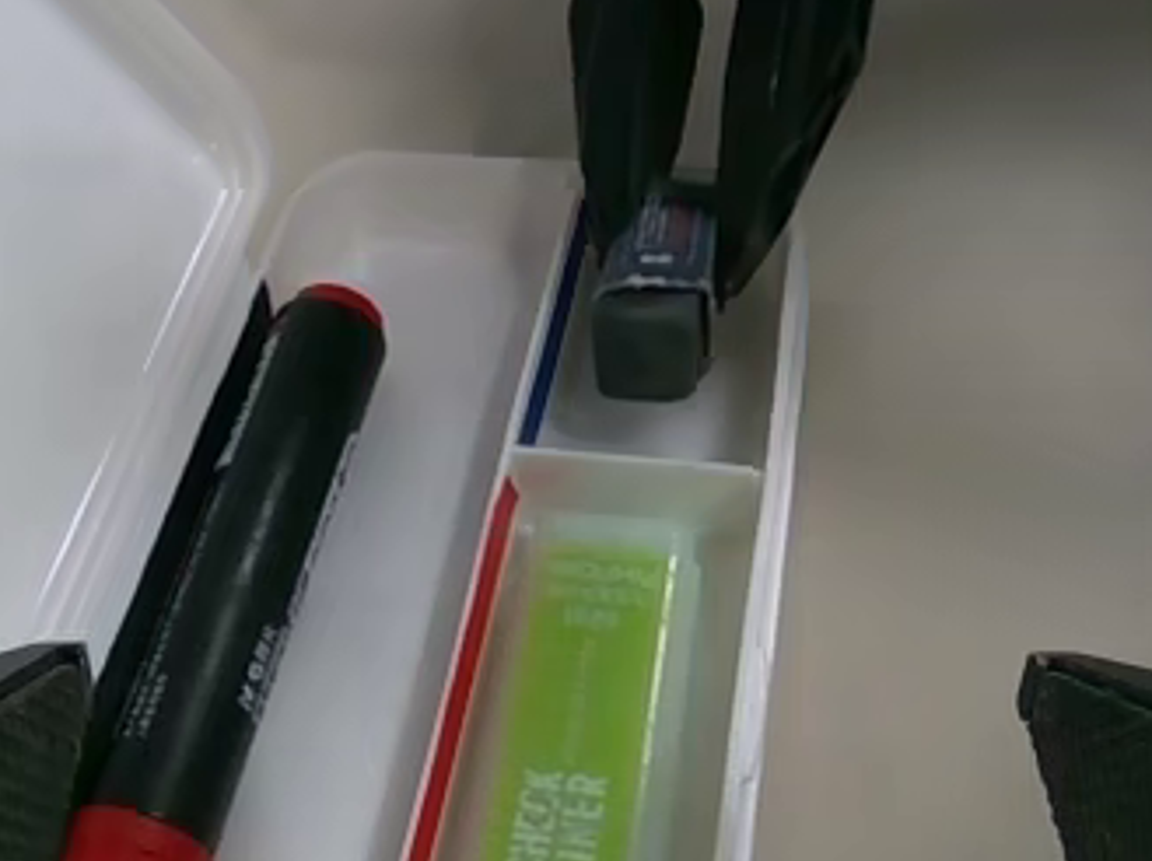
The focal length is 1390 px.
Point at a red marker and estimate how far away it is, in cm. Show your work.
Position in the image: (190, 694)
Edges: (138, 672), (261, 712)
Size in pixels = sqrt((261 - 138)**2 + (712 - 672)**2) = 129 px
True size ~ 1.5 cm
Depth = focal length * true size / size in pixels = 1390 * 1.5 / 129 = 16.2 cm
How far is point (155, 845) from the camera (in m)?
0.152
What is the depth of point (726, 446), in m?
0.202
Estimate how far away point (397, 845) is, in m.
0.171
